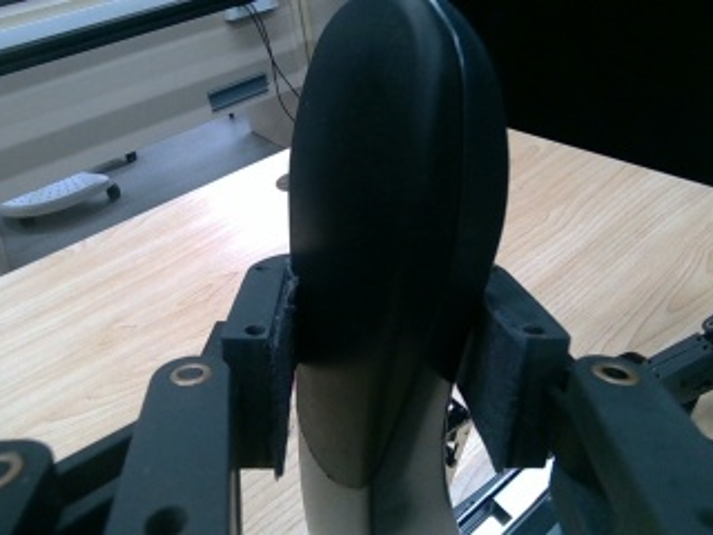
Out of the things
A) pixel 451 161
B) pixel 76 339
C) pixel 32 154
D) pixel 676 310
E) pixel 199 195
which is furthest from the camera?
pixel 32 154

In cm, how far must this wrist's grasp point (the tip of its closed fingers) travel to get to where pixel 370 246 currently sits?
3.4

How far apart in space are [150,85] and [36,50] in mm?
518

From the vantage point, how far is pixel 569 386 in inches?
2.88

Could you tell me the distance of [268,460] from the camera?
79 mm

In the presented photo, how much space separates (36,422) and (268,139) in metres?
1.92

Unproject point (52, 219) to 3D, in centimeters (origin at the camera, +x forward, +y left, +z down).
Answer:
(178.4, 117.7, -18.6)

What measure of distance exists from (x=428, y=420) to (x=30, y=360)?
41.2cm

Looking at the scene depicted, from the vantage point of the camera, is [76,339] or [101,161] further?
[101,161]

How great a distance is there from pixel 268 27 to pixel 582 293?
1440mm

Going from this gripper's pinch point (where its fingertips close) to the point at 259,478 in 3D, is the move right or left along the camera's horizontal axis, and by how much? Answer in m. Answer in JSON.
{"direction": "left", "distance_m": 0.060}

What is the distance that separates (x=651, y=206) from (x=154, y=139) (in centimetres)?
144.3

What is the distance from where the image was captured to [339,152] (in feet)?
0.28

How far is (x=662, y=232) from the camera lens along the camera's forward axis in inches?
16.65

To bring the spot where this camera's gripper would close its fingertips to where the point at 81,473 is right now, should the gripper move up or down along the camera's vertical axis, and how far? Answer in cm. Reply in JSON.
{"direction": "down", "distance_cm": 2.0}

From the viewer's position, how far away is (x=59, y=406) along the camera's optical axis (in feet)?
1.12

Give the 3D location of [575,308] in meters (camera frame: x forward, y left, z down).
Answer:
(0.367, -0.161, 0.030)

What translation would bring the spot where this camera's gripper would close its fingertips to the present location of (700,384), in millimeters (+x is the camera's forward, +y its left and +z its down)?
(150, -178, 54)

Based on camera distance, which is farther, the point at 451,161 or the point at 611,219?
the point at 611,219

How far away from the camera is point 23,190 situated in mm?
1302

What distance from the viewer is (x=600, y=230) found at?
17.08 inches

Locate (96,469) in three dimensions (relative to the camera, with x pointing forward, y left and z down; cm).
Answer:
(6.4, 3.6, 2.8)

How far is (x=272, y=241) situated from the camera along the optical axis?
18.72 inches

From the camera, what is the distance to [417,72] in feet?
0.24

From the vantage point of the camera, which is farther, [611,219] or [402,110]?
[611,219]

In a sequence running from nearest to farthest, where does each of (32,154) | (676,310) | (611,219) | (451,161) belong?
(451,161) < (676,310) < (611,219) < (32,154)

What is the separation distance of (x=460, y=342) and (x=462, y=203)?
26 millimetres
